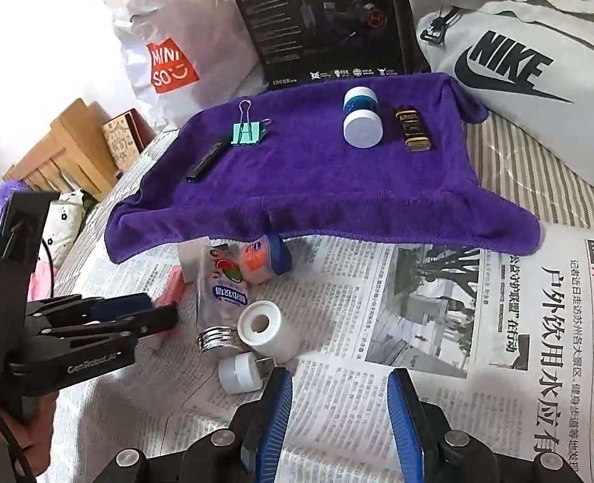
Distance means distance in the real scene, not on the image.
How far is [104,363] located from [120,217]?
7.90 inches

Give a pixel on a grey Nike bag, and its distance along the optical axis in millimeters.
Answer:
(568, 85), 166 millimeters

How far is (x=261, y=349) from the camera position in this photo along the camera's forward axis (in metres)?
0.175

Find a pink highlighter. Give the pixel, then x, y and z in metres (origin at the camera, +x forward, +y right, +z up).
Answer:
(171, 286), at (0.252, -0.105, -0.034)

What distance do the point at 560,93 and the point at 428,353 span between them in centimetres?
23.8

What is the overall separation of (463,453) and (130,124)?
0.941m

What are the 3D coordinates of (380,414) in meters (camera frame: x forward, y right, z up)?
(0.148, 0.043, -0.091)

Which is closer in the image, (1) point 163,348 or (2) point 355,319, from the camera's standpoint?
(2) point 355,319

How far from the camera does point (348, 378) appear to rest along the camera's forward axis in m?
0.170

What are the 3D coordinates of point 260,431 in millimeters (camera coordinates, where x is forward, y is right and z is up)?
(75, -11, -50)

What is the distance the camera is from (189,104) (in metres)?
0.458

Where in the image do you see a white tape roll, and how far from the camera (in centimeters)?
[267, 329], 17.6 centimeters

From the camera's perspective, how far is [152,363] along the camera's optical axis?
22.0 cm

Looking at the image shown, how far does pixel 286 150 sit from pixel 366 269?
0.179 meters

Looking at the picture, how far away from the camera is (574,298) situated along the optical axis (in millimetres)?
141

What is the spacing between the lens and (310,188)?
0.920ft

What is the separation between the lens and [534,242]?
16.9 centimetres

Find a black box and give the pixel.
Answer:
[323,17]

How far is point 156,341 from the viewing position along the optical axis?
234mm

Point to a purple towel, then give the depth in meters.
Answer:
(323, 184), 0.278 meters

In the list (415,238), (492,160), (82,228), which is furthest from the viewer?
(82,228)

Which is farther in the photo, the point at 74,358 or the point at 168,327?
the point at 168,327

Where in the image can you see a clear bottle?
[217,299]
